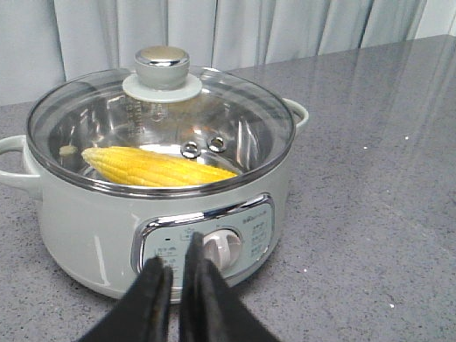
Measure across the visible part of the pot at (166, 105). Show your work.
Real size ~ 24.3 cm
Edge pixels: (28, 120), (279, 235)
Size in the image = sqrt((279 - 28)**2 + (235 - 120)**2) = 276 px
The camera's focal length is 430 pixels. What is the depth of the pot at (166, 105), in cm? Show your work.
Distance from the camera = focal length * real size / size in the image = 430 * 24.3 / 276 = 37.9 cm
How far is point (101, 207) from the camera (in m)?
0.31
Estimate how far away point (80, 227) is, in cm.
33.3
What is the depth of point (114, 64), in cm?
75.9
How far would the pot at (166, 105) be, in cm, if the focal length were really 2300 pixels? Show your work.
Distance from the camera = focal length * real size / size in the image = 2300 * 24.3 / 276 = 202.5 cm
